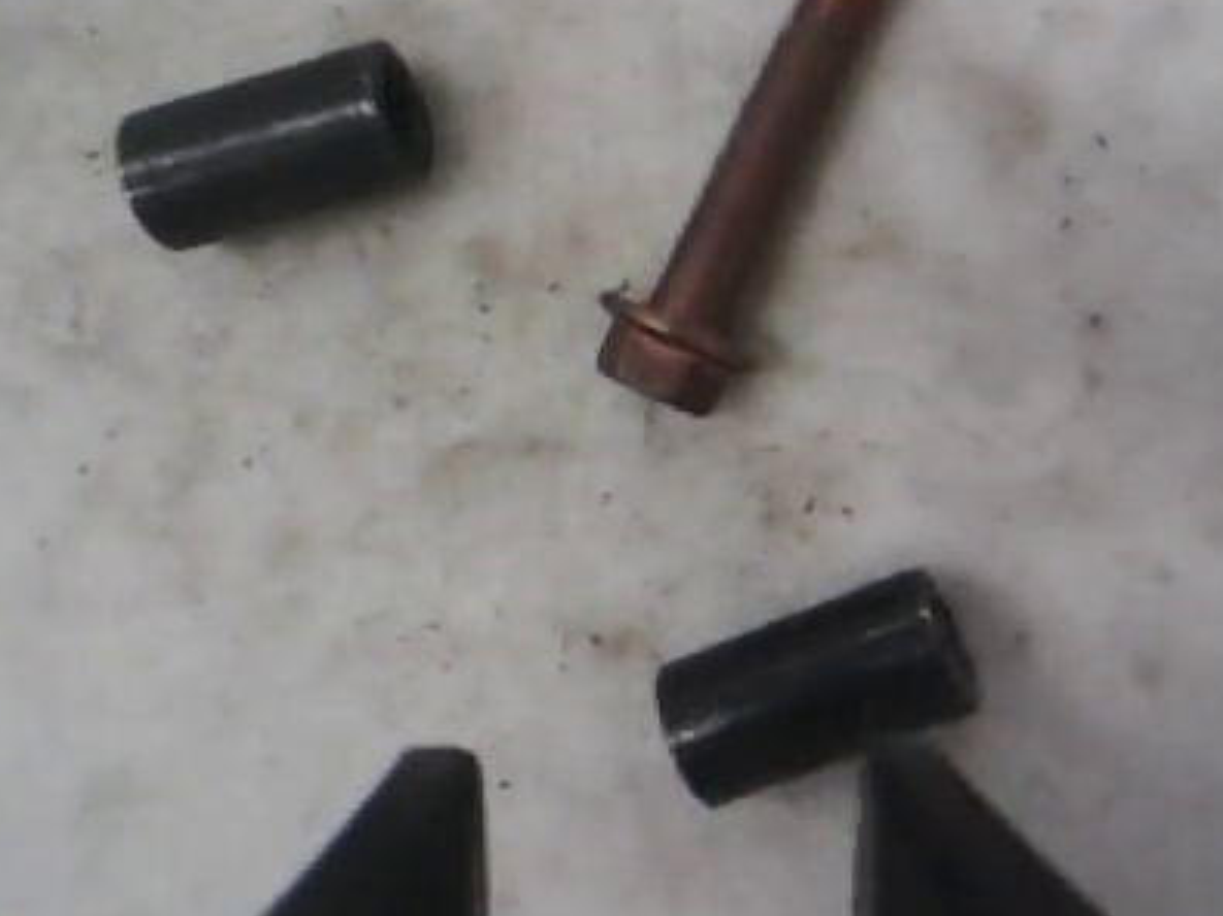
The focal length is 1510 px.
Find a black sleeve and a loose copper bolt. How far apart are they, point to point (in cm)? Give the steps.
Black sleeve: pixel (815, 679), depth ≈ 17.0 cm
Loose copper bolt: pixel (775, 100), depth ≈ 17.3 cm
Gap in the image plane ≈ 6.6 cm
Depth gap = 17.3 - 17.0 = 0.3 cm
Distance = √(gap in the image plane² + depth gap²) = √(6.6² + 0.3²) = 6.6 cm
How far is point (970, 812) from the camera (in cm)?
10.3
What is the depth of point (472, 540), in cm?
19.2
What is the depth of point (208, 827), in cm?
20.2
